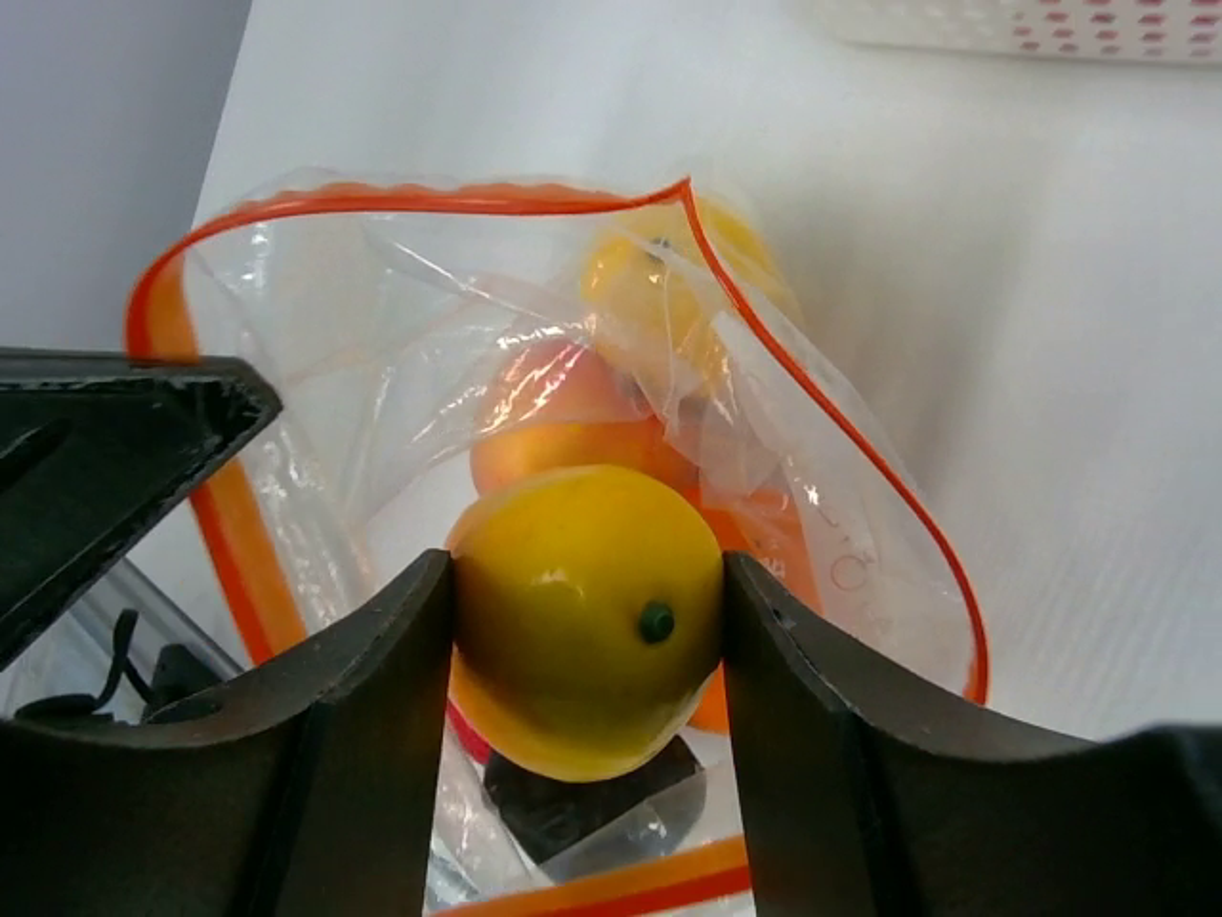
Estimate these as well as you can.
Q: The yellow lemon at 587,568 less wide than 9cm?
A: yes
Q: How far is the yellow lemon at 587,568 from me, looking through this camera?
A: 12.3cm
